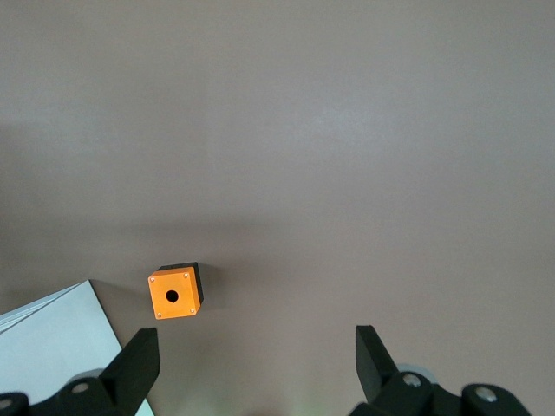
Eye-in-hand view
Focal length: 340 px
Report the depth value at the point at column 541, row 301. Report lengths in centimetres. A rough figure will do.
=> 64
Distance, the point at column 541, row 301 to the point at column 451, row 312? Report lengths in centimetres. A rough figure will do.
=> 17
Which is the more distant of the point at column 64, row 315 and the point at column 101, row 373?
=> point at column 64, row 315
